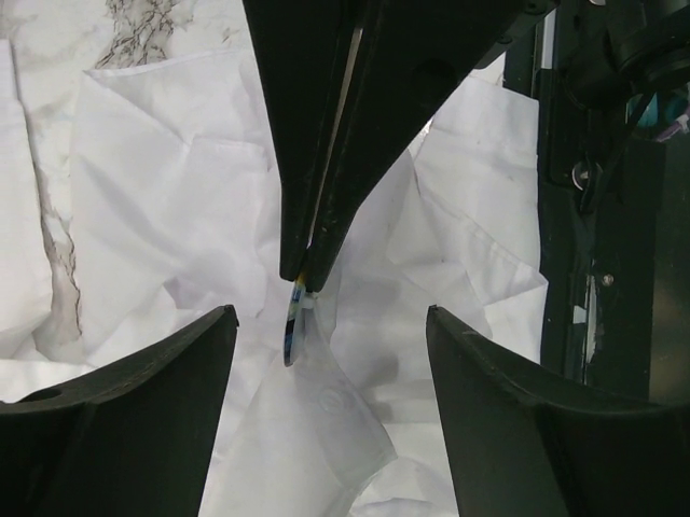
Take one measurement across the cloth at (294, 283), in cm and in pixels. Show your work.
Real size ≈ 38.3 cm
Edge pixels: (79, 285), (543, 281)
Apparent size = √((543 − 79)² + (285 − 281)²) = 464 px
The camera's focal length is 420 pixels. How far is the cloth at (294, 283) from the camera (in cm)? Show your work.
Distance = focal length × real size / apparent size = 420 × 38.3 / 464 = 34.7 cm
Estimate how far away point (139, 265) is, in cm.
33.6
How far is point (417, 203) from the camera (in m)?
0.37
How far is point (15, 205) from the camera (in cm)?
34.0
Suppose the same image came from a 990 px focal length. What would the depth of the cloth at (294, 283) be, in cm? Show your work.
Distance = focal length × real size / apparent size = 990 × 38.3 / 464 = 81.7 cm
